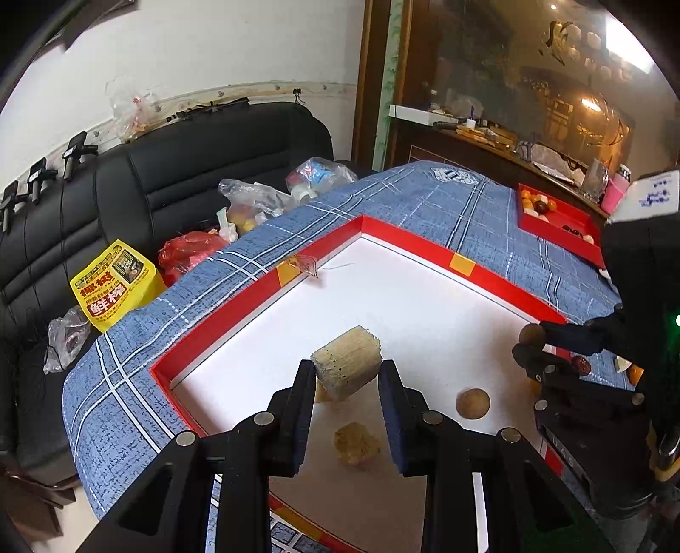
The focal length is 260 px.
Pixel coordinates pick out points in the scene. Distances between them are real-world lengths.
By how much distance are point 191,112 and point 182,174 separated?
1.084 feet

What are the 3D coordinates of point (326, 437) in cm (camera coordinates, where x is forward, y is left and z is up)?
(14.2, 1.0, -8.1)

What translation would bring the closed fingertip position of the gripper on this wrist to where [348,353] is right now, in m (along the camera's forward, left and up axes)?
(-0.024, -0.003, 0.013)

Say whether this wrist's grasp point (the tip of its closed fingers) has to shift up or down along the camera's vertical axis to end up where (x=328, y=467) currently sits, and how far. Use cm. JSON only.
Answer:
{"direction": "down", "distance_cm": 6.0}

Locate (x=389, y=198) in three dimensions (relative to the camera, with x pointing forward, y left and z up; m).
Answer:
(0.391, -0.075, 0.165)

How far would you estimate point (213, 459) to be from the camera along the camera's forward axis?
61mm

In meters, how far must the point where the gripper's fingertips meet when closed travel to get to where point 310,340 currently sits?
0.066

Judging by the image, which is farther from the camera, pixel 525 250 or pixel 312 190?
pixel 312 190

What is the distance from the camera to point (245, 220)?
753 millimetres

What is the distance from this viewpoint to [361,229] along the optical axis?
29.5cm

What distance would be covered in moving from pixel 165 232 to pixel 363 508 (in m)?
0.961

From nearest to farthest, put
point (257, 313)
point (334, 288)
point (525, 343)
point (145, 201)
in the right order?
point (525, 343) < point (257, 313) < point (334, 288) < point (145, 201)

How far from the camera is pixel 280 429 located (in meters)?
0.073

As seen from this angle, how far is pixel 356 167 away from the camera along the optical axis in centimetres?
114.2

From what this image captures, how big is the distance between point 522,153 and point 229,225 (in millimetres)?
1056

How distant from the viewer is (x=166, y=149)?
67.2cm

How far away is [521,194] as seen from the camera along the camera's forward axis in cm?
46.3

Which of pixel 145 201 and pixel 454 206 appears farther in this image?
pixel 145 201

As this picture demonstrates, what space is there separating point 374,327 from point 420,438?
0.452 ft

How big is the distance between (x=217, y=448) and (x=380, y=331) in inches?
6.16

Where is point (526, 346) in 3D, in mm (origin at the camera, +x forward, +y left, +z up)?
(143, -124, -30)

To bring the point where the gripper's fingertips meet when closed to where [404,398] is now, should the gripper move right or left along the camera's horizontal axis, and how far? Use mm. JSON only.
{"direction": "right", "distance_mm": 22}

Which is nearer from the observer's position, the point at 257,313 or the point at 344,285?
the point at 257,313

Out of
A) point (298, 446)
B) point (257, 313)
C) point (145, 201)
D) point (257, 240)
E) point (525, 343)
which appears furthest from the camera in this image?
point (145, 201)

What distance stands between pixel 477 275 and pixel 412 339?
4.44 inches

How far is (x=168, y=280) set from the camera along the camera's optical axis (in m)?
0.579

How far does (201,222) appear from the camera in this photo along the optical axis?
79.2 cm
